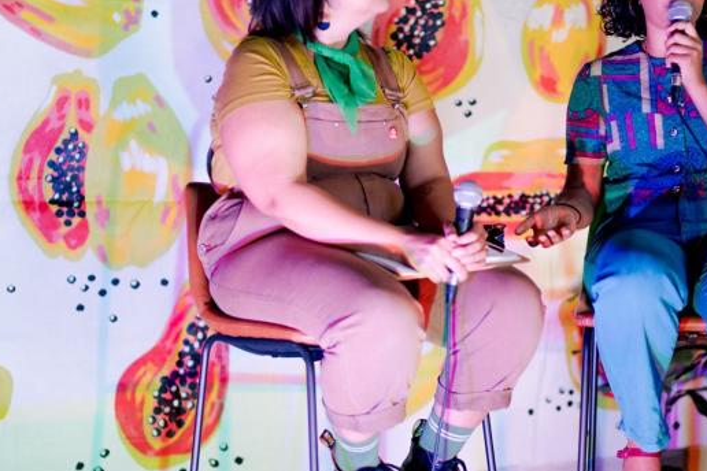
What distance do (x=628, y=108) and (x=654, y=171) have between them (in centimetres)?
15

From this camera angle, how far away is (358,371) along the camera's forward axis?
216 cm

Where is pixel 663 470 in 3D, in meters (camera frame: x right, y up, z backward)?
(1.12, -0.85, -4.19)

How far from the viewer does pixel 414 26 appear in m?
3.82

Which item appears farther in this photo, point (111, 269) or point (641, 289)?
point (111, 269)

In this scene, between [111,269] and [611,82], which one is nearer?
[611,82]

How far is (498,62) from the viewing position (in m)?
3.91

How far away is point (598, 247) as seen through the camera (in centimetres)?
254

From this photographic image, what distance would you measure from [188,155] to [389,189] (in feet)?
4.03

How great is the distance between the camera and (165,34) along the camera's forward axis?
358cm

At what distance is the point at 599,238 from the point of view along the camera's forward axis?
260 centimetres

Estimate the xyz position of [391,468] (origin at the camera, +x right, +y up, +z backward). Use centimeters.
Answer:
(7, -46, -232)

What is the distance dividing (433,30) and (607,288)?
1715mm

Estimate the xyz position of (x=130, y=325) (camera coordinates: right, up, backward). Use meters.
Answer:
(-0.68, -0.27, -3.57)

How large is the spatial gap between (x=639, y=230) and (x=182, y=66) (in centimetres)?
167

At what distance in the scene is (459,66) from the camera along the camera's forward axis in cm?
388

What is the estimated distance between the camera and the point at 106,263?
3.54 m

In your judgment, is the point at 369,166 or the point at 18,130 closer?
the point at 369,166

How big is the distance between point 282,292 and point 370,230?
0.68 ft

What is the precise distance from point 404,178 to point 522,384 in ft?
4.92

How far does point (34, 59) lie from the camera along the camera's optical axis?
346 cm
